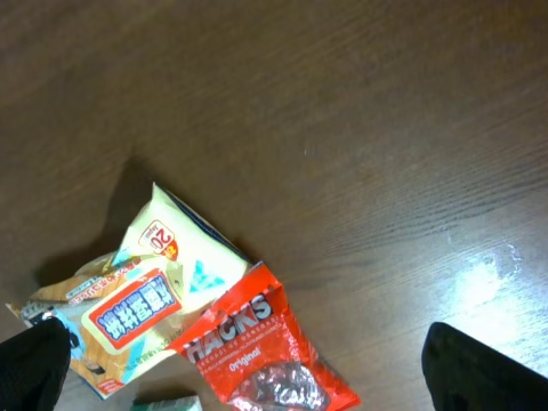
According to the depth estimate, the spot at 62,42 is 30.6 centimeters from the camera.
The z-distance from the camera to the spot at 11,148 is 32.2 centimeters.
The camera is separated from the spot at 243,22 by 30.2 centimeters.
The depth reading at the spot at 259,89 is 31.1 centimeters.
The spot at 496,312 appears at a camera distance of 34.3 centimeters.
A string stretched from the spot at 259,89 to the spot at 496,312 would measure 28.5 centimeters.
